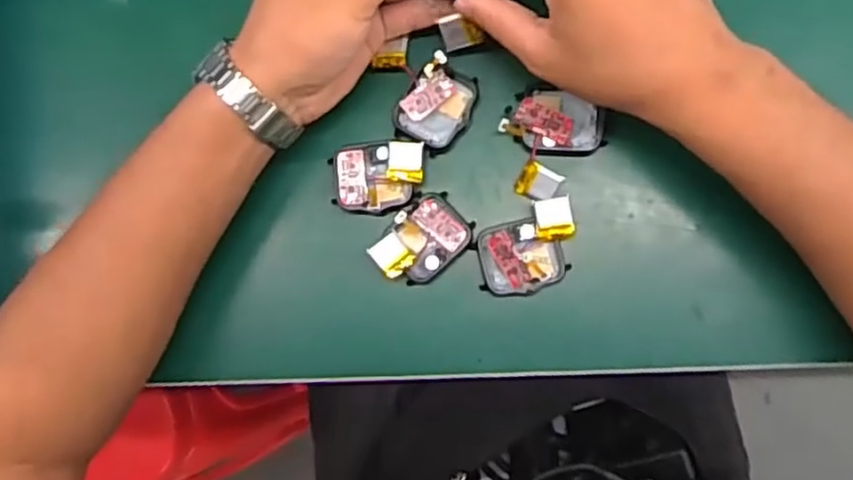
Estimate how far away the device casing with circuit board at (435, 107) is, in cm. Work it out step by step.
Endpoints: (446, 55), (397, 130)
True span ≈ 4.9 cm
Span in the image = √((446 − 397)² + (130 − 55)²) = 90 px
Focal length ≈ 680 px
Distance from the camera = focal length × true span ÷ span in the image = 680 × 4.9 ÷ 90 = 37.0 cm
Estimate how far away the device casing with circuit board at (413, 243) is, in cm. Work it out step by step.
Endpoints: (383, 273), (458, 211)
True span ≈ 5.3 cm
Span in the image = √((458 − 383)² + (273 − 211)²) = 97 px
Distance from the camera = focal length × true span ÷ span in the image = 680 × 5.3 ÷ 97 = 37.2 cm
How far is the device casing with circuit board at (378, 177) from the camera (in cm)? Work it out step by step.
Endpoints: (334, 177), (423, 177)
True span ≈ 4.9 cm
Span in the image = 423 − 334 = 89 px
Distance from the camera = focal length × true span ÷ span in the image = 680 × 4.9 ÷ 89 = 37.4 cm
